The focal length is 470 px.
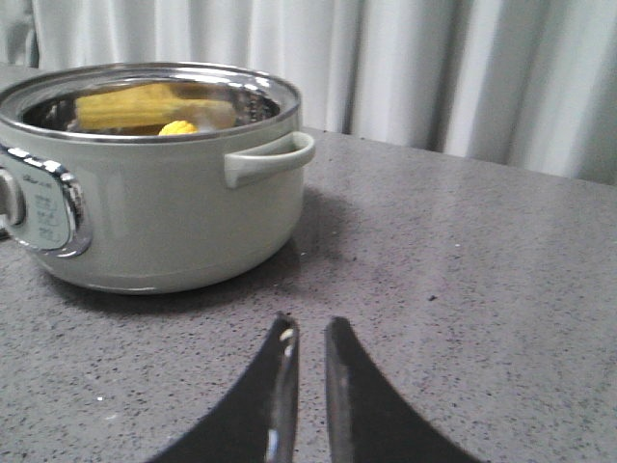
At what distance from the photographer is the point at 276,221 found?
0.368 metres

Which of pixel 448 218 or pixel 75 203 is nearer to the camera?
pixel 75 203

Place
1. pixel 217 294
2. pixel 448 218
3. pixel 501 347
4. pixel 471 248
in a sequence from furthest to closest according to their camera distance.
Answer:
pixel 448 218
pixel 471 248
pixel 217 294
pixel 501 347

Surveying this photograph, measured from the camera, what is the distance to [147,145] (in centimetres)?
29.1

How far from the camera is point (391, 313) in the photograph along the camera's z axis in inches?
14.14

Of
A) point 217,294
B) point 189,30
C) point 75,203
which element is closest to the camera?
point 75,203

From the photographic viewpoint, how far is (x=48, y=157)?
0.981ft

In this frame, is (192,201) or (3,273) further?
(3,273)

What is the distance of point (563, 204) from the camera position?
54.6cm

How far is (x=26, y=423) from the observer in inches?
10.31

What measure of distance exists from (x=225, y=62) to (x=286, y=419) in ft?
2.568

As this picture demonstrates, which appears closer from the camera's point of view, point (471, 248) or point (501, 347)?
point (501, 347)

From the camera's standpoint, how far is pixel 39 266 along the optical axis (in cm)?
39.1

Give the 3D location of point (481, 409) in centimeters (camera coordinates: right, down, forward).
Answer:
(10.2, 11.3, 28.6)

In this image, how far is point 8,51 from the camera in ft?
3.263

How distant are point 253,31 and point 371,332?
22.51 inches

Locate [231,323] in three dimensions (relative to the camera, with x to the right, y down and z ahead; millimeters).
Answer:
(-58, 74, 340)

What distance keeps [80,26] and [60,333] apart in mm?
778

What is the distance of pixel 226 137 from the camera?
306mm

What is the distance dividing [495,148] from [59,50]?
0.853 metres

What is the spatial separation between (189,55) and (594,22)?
1.980ft

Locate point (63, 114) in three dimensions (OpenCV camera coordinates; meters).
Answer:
(-0.215, -0.092, 0.412)

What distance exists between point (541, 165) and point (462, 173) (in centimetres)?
11.9
